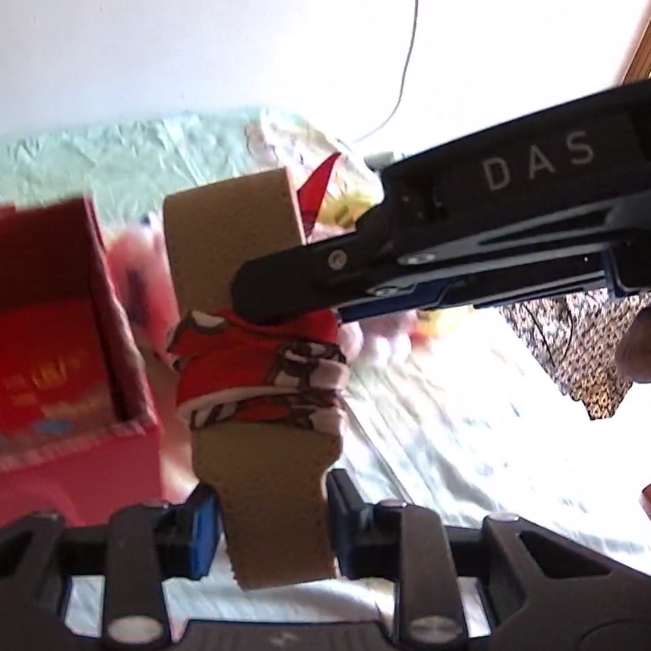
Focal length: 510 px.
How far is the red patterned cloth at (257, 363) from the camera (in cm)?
13.1
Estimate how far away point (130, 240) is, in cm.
34.1
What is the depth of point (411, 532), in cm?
9.1
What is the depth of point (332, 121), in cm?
82.7
